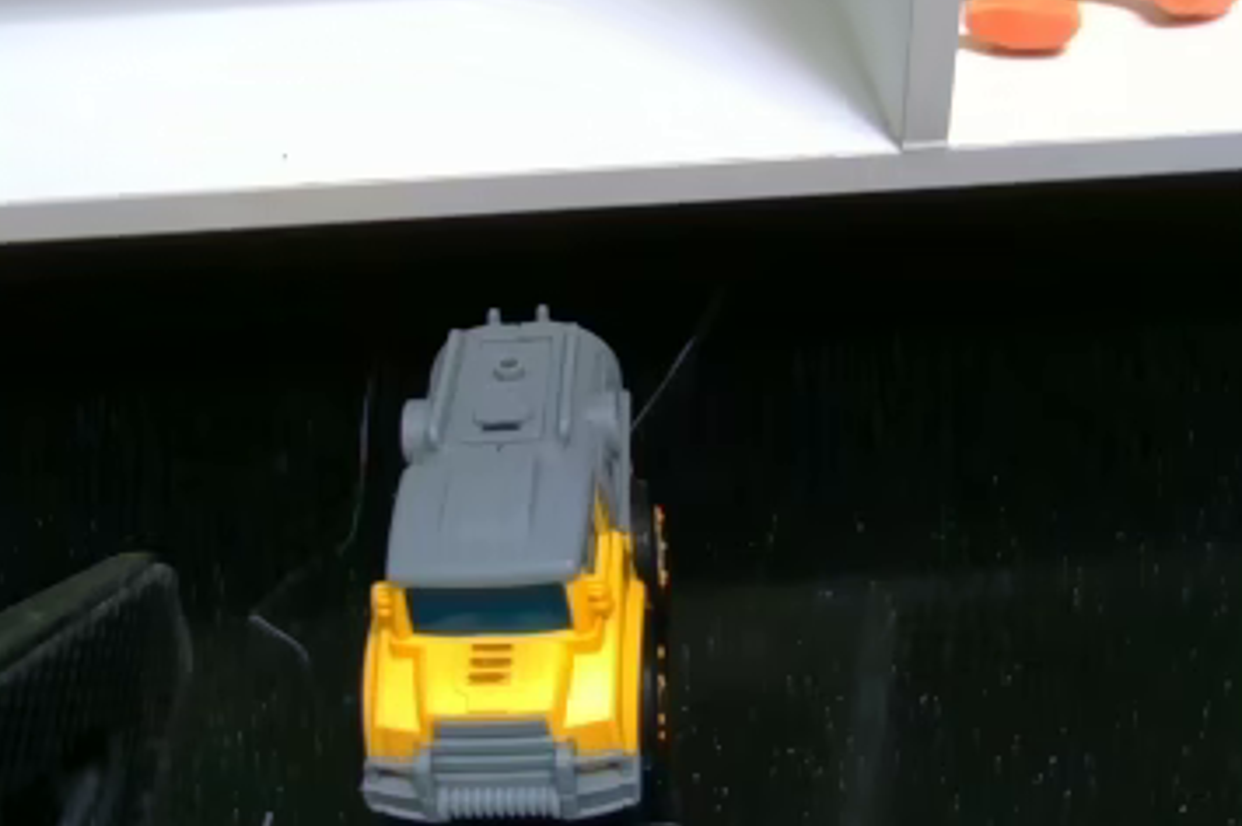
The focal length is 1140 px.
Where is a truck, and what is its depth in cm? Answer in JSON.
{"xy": [512, 680], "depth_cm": 22.4}
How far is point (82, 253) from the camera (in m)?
0.456
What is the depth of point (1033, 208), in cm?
46.5
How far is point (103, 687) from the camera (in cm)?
8.8
